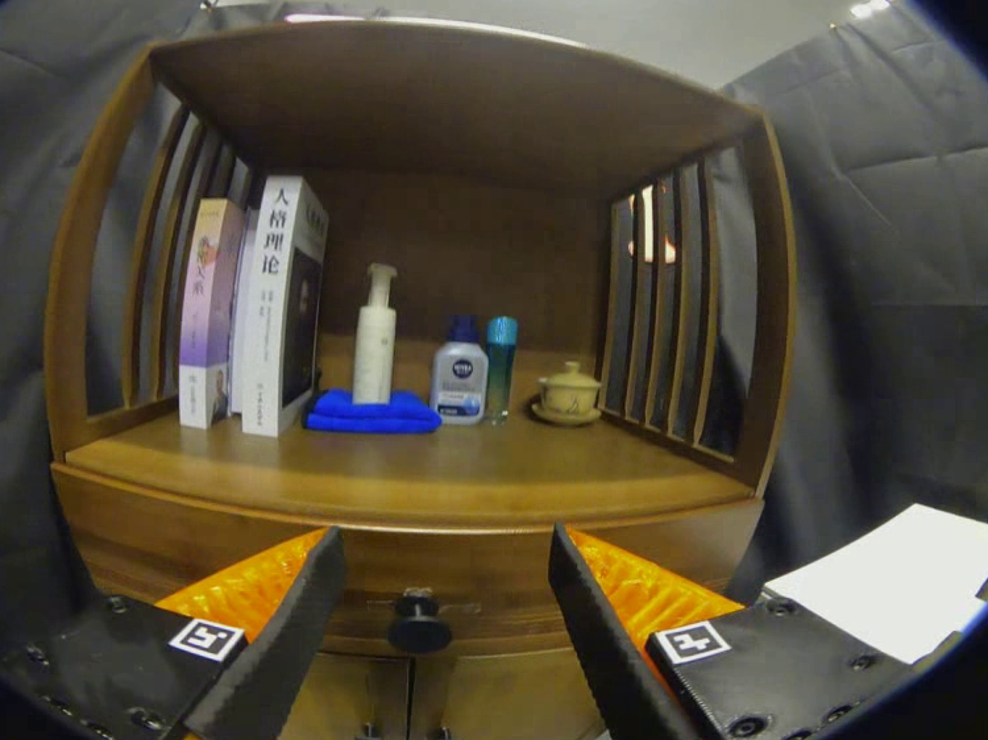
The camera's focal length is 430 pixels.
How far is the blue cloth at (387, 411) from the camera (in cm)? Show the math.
Real span ≈ 12.5 cm
Edge pixels: (310, 411), (434, 411)
Span in the image = 434 − 310 = 124 px
Distance = focal length × real span ÷ span in the image = 430 × 12.5 ÷ 124 = 43.3 cm
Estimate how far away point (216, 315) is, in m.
0.355
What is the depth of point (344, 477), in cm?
28.8
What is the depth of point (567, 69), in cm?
27.2
